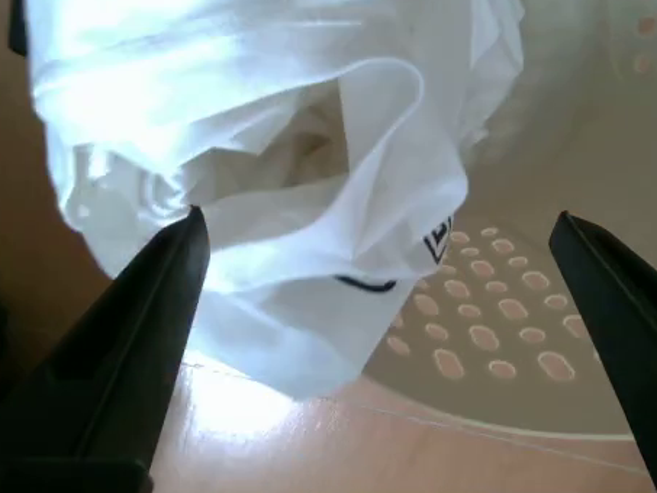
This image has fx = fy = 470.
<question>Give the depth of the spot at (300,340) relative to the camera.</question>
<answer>About 0.202 meters from the camera.</answer>
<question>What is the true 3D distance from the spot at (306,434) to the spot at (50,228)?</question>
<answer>Straight line: 0.397 meters.</answer>
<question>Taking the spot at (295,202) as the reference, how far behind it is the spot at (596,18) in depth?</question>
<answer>by 0.248 meters</answer>
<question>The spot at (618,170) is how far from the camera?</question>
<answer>0.382 meters or so.</answer>
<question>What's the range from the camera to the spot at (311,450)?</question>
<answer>The depth is 0.625 meters.</answer>
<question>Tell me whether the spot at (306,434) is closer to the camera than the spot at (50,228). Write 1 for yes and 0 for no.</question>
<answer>0</answer>
